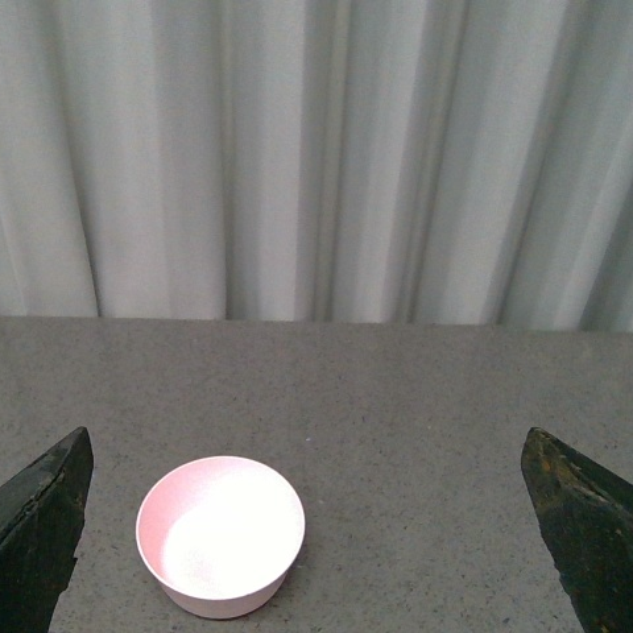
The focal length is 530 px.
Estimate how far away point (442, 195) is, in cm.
66.0
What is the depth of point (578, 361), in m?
0.626
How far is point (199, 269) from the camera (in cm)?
66.8
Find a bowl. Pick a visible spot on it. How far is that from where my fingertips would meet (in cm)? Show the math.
Where the fingertips would meet: at (295, 440), depth ~ 10.0 cm
Bowl: at (220, 534), depth ~ 41.7 cm
Ahead = object depth - fingertip depth = 41.7 - 10.0 = 31.7 cm
Right of the fingertips ~ -3.4 cm
Down from the fingertips ~ 14.6 cm
Straight-line distance = sqrt(ahead**2 + right**2 + down**2) = sqrt(31.7**2 + (-3.4)**2 + 14.6**2) = 35.1 cm
